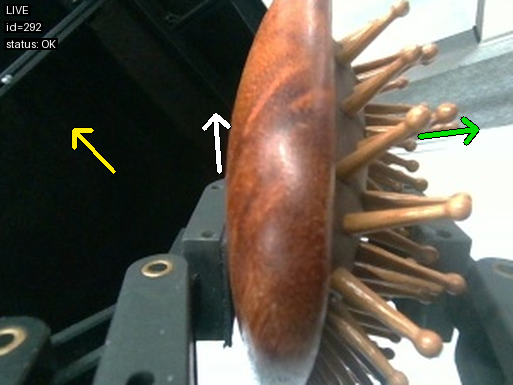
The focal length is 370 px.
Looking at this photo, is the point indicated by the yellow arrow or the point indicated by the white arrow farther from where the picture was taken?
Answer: The point indicated by the white arrow
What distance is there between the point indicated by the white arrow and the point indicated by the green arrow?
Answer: Roughly 95.9 cm
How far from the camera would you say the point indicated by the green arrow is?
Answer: Roughly 113.9 cm
